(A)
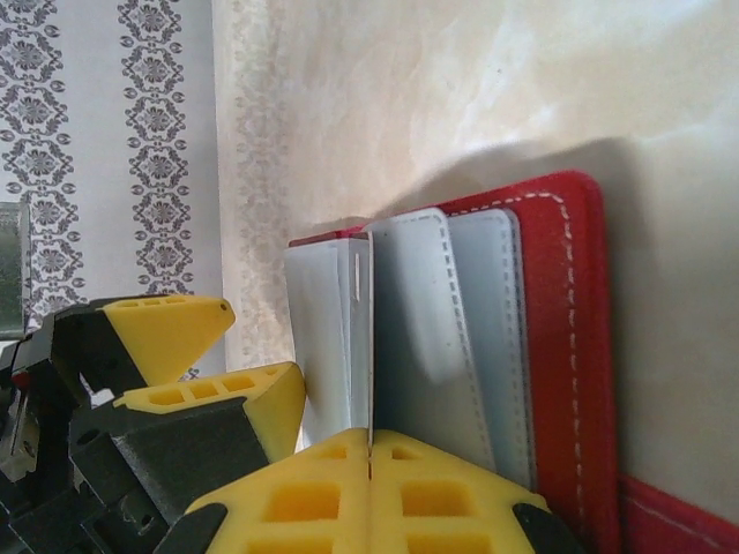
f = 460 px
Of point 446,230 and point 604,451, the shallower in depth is point 604,451.
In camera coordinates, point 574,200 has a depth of 6.1 centimetres.
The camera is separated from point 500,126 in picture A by 8.0 centimetres.
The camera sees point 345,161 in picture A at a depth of 15.1 centimetres.
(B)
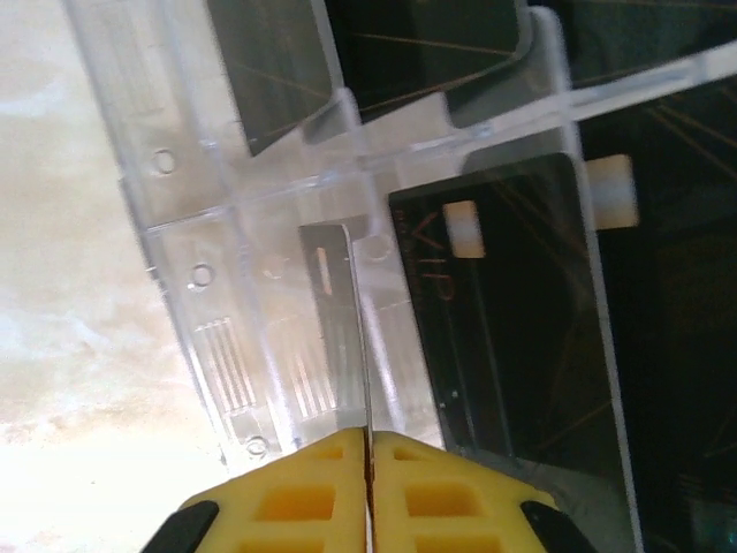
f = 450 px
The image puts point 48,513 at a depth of 14.4 centimetres.
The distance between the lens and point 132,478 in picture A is 13.0 centimetres.
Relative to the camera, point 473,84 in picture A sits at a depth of 8.6 centimetres.
